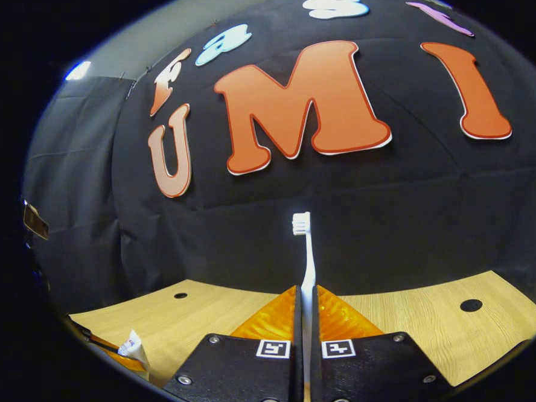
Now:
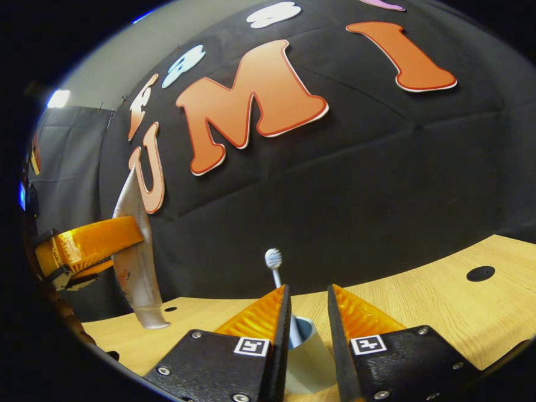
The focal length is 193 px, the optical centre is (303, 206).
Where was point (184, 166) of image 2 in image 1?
[218, 160]
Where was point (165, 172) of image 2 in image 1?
[193, 161]
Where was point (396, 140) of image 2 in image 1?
[442, 183]
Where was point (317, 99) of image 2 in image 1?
[381, 125]
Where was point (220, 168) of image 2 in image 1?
[261, 172]
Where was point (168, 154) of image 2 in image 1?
[199, 143]
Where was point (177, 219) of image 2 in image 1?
[202, 210]
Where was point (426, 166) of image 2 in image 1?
[458, 210]
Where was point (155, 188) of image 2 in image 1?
[179, 174]
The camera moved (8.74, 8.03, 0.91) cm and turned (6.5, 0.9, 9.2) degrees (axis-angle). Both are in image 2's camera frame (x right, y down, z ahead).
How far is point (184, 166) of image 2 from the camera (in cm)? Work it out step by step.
Same point in image 1: (218, 160)
Lens distortion: too large to triangulate
Depth by eye ≈ 45.3 cm
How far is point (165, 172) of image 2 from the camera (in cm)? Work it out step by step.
Same point in image 1: (193, 161)
Lens distortion: too large to triangulate
Depth by eye ≈ 48.3 cm
